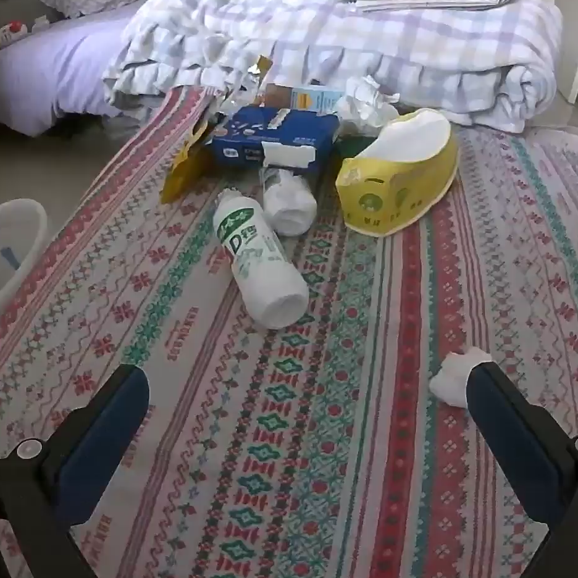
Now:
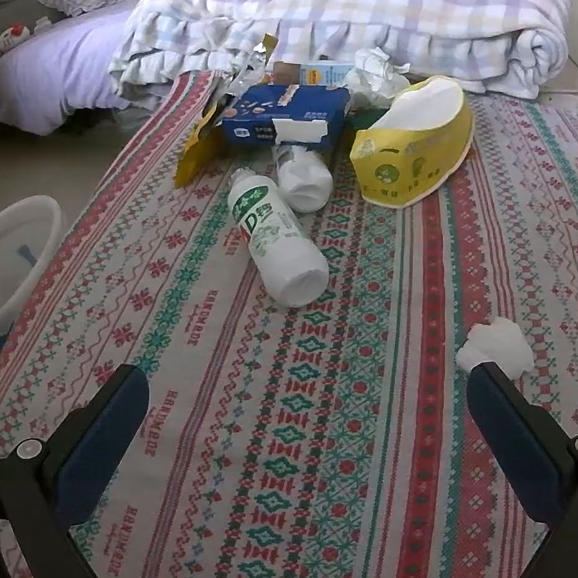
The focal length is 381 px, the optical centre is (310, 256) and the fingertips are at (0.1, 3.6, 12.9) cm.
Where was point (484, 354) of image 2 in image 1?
[456, 383]
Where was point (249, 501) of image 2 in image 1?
[223, 515]
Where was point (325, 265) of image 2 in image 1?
[305, 290]
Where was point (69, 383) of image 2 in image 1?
[47, 390]
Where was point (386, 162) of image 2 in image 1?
[371, 191]
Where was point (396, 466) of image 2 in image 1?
[368, 487]
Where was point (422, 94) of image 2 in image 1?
[410, 125]
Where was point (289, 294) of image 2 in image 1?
[269, 317]
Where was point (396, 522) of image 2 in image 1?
[367, 541]
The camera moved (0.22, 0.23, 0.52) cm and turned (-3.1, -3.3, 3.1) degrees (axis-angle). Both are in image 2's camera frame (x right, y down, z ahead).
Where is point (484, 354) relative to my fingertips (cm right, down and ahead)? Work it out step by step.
Match in image 1: (456, 383)
Lens distortion: too large to triangulate
Estimated depth ≈ 17.8 cm
Right of the camera ≈ 9.0 cm
Down from the camera ≈ 5.1 cm
Offset = (right, down, depth) - fingertips = (9.0, 5.1, 17.8) - (0.1, 3.6, 12.9) = (8.9, 1.5, 4.9) cm
Would the fingertips close on that exact spot? no
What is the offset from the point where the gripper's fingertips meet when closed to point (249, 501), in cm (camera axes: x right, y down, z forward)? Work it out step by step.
Match in image 1: (223, 515)
Lens distortion: too large to triangulate
Estimated depth ≈ 14.9 cm
Right of the camera ≈ -2.8 cm
Down from the camera ≈ 11.3 cm
Offset = (right, down, depth) - fingertips = (-2.8, 11.3, 14.9) - (0.1, 3.6, 12.9) = (-2.9, 7.7, 2.0) cm
Would the fingertips close on that exact spot? no
